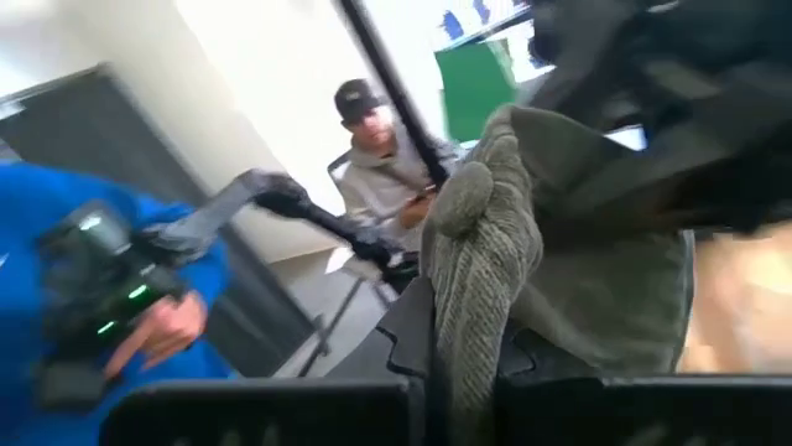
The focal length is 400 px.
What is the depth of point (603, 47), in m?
0.150
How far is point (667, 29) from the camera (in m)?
0.147
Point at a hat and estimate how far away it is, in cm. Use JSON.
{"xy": [355, 98], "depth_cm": 132.5}
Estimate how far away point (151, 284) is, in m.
0.472
